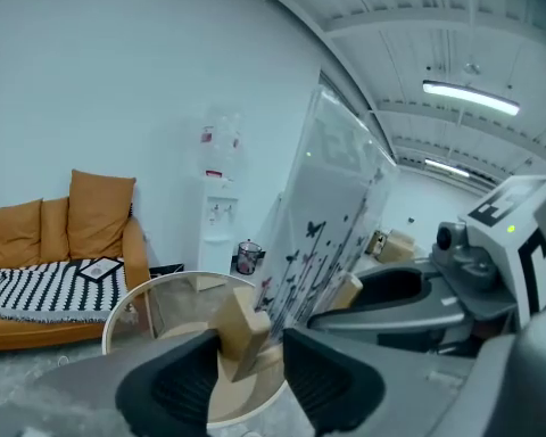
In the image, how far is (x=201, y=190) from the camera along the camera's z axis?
0.97 m

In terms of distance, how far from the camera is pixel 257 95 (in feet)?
4.26

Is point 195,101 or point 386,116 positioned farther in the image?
point 386,116

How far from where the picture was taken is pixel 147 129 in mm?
837

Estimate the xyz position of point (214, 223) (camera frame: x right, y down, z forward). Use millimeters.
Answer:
(-375, 29, 1062)

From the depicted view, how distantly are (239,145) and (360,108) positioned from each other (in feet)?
8.77

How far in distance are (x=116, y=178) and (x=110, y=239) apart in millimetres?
363

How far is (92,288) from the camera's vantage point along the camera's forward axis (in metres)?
0.42

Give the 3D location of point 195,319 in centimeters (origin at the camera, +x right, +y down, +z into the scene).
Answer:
(-35.3, 46.5, 65.6)

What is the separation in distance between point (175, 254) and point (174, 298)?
672mm

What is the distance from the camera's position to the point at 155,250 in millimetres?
1055

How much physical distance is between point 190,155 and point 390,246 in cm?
331.3

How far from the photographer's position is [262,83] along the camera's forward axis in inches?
50.77

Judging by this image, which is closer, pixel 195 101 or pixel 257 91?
pixel 195 101

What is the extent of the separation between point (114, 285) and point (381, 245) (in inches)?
170.42

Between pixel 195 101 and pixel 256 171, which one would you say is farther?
pixel 256 171

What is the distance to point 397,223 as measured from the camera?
4407 mm

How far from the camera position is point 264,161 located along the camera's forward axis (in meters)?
1.54

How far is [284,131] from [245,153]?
1.679 ft

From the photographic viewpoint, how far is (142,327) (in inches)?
19.54

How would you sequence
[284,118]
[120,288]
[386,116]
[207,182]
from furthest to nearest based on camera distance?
[386,116] → [284,118] → [207,182] → [120,288]

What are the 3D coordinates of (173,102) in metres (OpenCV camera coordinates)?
(-0.601, -0.766, 0.898)

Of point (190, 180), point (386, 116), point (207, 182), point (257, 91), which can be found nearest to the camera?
point (207, 182)
